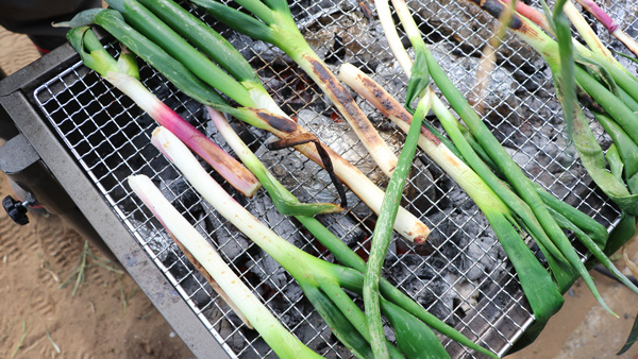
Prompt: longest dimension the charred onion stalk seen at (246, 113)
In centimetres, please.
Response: 40.2 centimetres

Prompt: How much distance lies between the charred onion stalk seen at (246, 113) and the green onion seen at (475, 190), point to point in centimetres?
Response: 23.1 centimetres

